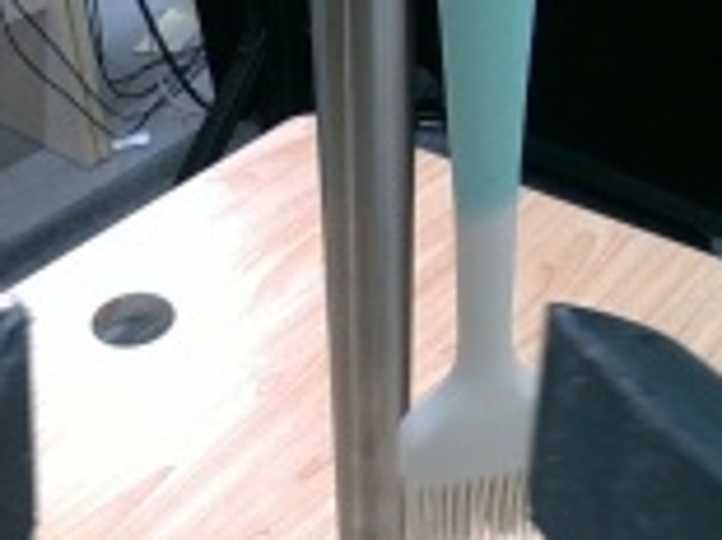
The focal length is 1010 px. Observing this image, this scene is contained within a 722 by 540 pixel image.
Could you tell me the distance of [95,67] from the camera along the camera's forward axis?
179.6 cm

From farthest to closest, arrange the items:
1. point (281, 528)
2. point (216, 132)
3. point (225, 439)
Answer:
point (216, 132), point (225, 439), point (281, 528)

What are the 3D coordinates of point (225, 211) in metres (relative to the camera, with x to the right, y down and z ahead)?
(-0.091, -0.038, 0.670)

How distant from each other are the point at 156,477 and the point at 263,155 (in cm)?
30.4

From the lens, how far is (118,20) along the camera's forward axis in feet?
6.925

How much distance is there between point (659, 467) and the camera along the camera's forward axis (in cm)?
8.4

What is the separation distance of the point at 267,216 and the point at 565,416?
57.3 cm

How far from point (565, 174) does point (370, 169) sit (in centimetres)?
103.0

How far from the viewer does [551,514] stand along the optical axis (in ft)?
0.341

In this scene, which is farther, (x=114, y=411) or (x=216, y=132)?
(x=216, y=132)

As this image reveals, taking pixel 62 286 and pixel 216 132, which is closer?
pixel 62 286

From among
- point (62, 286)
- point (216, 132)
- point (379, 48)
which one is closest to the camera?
point (379, 48)

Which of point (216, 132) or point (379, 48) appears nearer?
point (379, 48)

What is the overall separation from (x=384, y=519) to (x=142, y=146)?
1735mm

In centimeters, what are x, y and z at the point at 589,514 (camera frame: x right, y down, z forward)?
(2.0, 2.2, 9.5)

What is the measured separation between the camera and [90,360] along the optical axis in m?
0.554

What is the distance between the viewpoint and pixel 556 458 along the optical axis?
0.102 metres

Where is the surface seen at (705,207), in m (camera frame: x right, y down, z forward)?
(0.341, -0.062, 1.106)

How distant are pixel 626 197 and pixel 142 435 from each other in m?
0.772

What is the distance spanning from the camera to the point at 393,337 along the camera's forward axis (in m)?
0.212

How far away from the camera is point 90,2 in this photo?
175.4cm

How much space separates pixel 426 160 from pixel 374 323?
20.26 inches

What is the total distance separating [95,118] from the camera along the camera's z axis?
1825 mm
